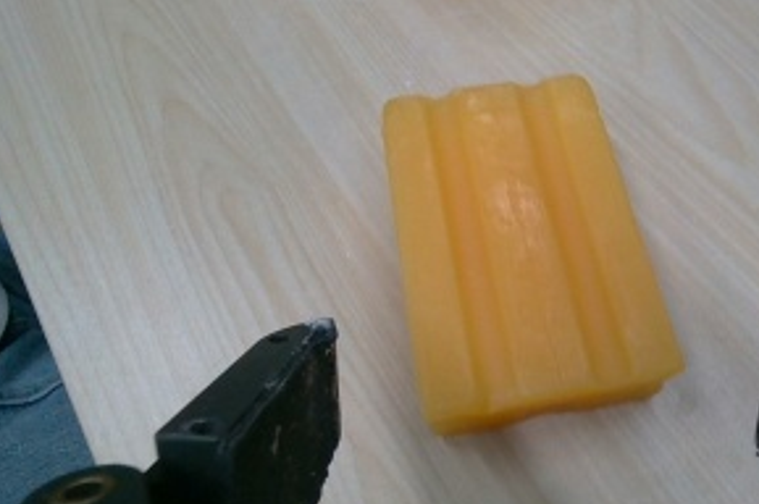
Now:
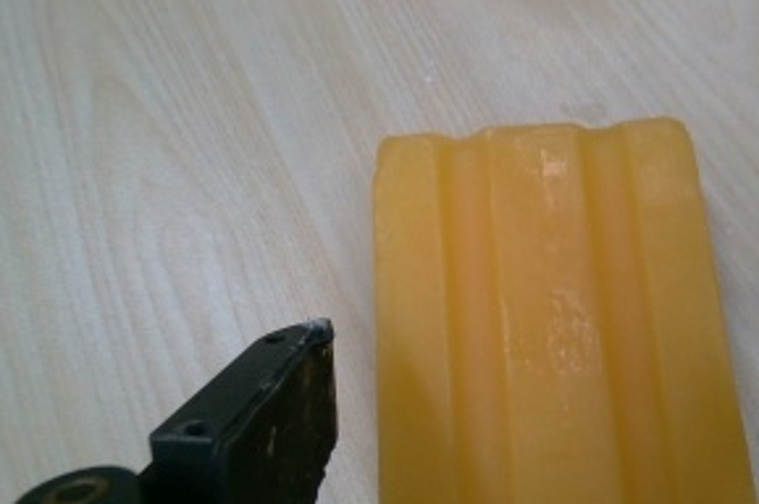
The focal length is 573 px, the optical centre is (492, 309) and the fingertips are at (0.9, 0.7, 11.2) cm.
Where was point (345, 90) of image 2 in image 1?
[349, 96]
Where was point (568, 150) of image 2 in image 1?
[511, 100]
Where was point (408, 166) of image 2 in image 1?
[404, 119]
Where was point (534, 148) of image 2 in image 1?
[488, 100]
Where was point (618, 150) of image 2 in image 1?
[545, 100]
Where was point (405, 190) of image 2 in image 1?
[405, 132]
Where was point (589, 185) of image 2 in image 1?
[528, 120]
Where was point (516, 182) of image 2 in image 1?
[479, 122]
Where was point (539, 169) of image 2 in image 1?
[494, 115]
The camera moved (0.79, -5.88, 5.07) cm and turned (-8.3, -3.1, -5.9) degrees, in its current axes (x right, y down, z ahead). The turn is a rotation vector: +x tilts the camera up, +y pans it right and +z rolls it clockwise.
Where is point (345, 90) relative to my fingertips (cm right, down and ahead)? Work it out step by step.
Match in image 1: (349, 96)
Lens distortion: small
With the camera's turn undone = (349, 96) rotated by (8.3, 3.1, 5.9) degrees = (401, -15)
Disparity in y = -15 - 90 = -105 px
Pixels from centre = -15 - 309 = -324 px
Depth = (focal length * move down - pixels from centre * move ahead) / disparity = (573 * (-5.88) - (-324) * 5.07) / (-105) = (-3369.24 - (-1642.68)) / (-105) = -1726.56 / (-105) = 16.4 cm
Right of the camera = (x - centre x) * depth / focal length = (345 - 492) * 16.4 / 573 = -4.2 cm
Down from the camera = (y - centre y) * depth / focal length = (90 - 309) * 16.4 / 573 = -6.3 cm
Offset = (right, down, depth) - fingertips = (-4.2, -6.3, 16.4) - (0.9, 0.7, 11.2) = (-5.1, -7.0, 5.2) cm
Is that point where the fingertips would close? no
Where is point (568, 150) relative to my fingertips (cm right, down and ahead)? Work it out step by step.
Match in image 1: (511, 100)
Lens distortion: small
With the camera's turn undone = (511, 100) rotated by (8.3, 3.1, 5.9) degrees = (572, 4)
Disparity in y = 4 - 150 = -146 px
Pixels from centre = 4 - 309 = -305 px
Depth = (focal length * move down - pixels from centre * move ahead) / disparity = (573 * (-5.88) - (-305) * 5.07) / (-146) = (-3369.24 - (-1546.35)) / (-146) = -1822.89 / (-146) = 12.5 cm
Right of the camera = (x - centre x) * depth / focal length = (568 - 492) * 12.5 / 573 = 1.7 cm
Down from the camera = (y - centre y) * depth / focal length = (150 - 309) * 12.5 / 573 = -3.5 cm
Offset = (right, down, depth) - fingertips = (1.7, -3.5, 12.5) - (0.9, 0.7, 11.2) = (0.8, -4.2, 1.3) cm
Is that point where the fingertips would close? no
